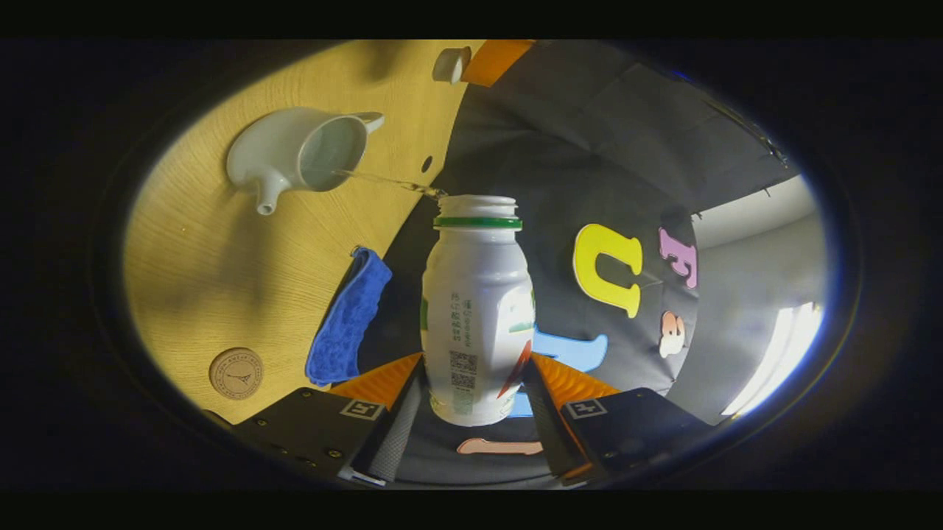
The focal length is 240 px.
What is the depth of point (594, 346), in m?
0.53
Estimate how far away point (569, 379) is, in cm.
10.3
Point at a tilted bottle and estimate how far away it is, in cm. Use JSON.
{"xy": [477, 308], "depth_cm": 9.7}
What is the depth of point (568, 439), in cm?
6.1
